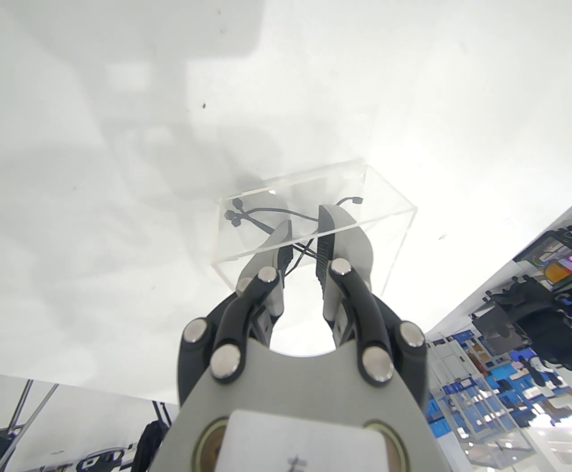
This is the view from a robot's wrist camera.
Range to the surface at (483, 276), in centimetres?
32.6 cm
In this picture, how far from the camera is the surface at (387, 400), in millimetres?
51 mm
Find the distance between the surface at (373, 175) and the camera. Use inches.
4.8 in
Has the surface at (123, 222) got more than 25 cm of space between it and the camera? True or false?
false
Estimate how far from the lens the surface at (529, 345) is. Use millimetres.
2642 mm
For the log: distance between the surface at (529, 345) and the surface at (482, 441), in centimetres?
244.2 cm
